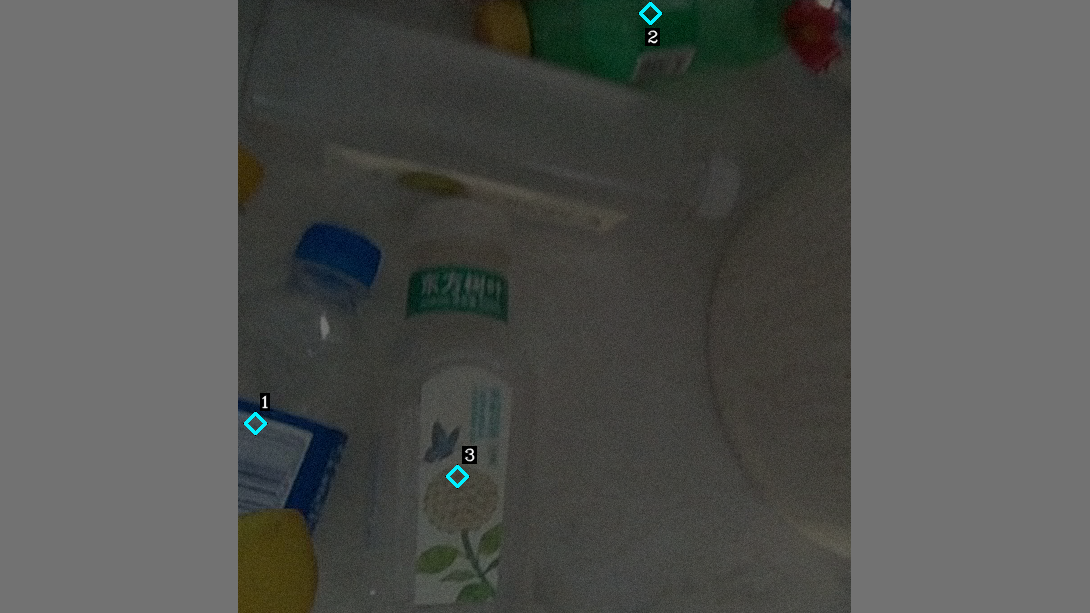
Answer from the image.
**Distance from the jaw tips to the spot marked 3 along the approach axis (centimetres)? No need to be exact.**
Approx. 12 cm.

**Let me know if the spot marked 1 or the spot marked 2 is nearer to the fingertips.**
The spot marked 1 is nearest.

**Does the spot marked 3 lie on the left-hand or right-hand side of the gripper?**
Going by the photo, left.

